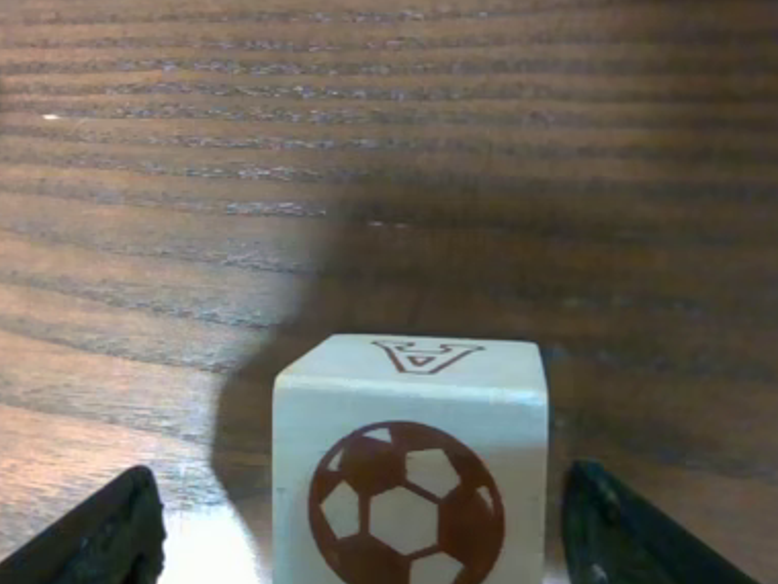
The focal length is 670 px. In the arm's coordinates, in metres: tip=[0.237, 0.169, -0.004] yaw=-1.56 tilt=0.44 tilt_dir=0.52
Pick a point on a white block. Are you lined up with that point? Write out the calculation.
White block: at (410, 414)
Where the gripper would land: (350, 523)
Gap right in the picture ≈ 0.012 m
Gap up in the picture ≈ 0.021 m
Picture right, in the arm's axes = (cos(yaw), sin(yaw)) = (cos(-1.56), sin(-1.56)) = (0.011, -1.000)
Picture up, in the arm's axes = (-sin(yaw), cos(yaw)) = (1.000, 0.011)
Move = gap right × picture right + gap up × picture up = 0.012 × (0.011, -1.000) + 0.021 × (1.000, 0.011) = (0.021, -0.012) m
Goal = tip + move = (0.237, 0.169) + (0.021, -0.012) = (0.258, 0.157) m
Distance to move = √(0.021² + (-0.012)²) = 0.024 m
Lined up (within 0.02 m)? 0.024 ≥ 0.02, so no
